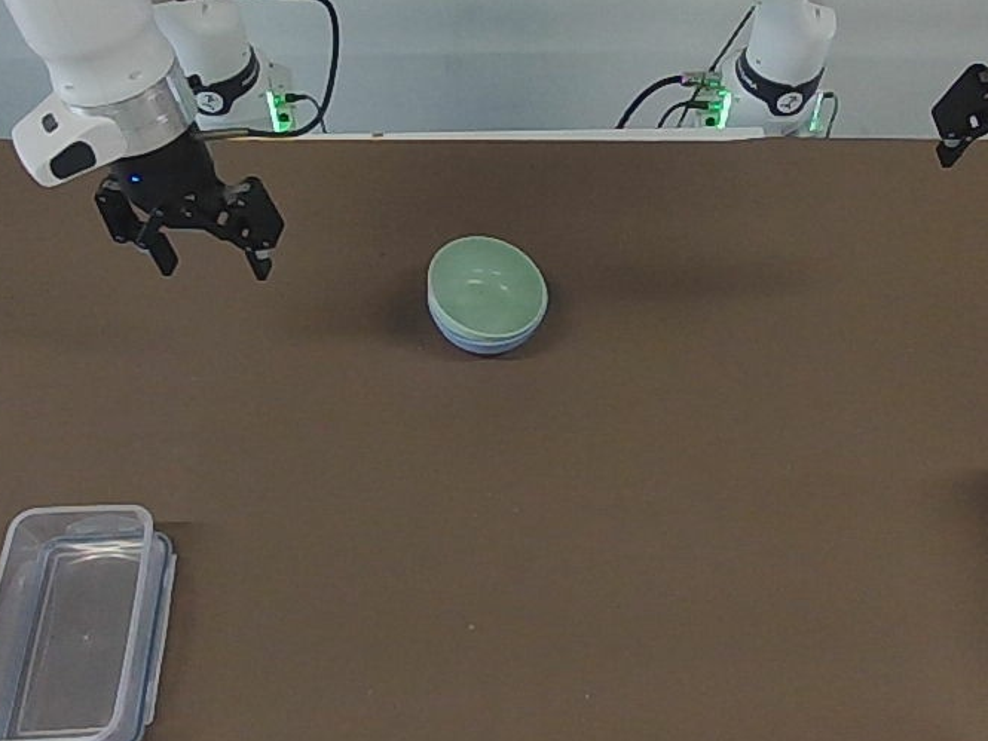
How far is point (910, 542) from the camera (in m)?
0.92
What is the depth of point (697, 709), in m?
0.83
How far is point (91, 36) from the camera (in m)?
0.60
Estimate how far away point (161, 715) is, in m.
0.81
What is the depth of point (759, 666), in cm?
85.0
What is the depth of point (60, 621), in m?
0.86
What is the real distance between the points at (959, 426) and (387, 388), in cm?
63.1
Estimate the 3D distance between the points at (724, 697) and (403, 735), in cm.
29.3
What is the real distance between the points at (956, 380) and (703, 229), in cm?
34.1
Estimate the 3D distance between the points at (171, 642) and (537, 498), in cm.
37.4
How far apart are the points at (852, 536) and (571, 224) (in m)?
0.49
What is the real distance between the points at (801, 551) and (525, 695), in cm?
31.3
